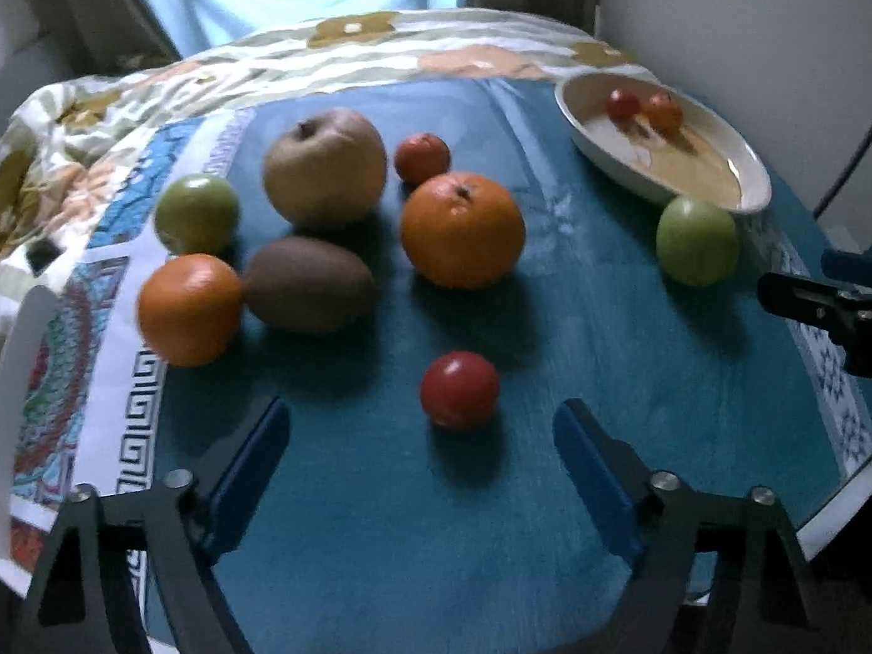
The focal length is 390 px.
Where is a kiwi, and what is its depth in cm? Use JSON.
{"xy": [308, 285], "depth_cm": 16.4}
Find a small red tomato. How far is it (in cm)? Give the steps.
Location: (458, 390)
Endpoints: (450, 429), (467, 352)
Span in pixels = √((467 − 450)² + (429 − 352)²) = 79 px
Physical span ≈ 3.1 cm
Depth = focal length × physical span / span in pixels = 390 × 3.1 / 79 = 15.3 cm
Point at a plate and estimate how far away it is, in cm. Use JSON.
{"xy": [709, 158], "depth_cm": 26.7}
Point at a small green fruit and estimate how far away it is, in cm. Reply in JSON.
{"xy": [197, 212], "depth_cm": 18.3}
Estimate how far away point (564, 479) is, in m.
0.141
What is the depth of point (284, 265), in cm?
16.6
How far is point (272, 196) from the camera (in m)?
0.191
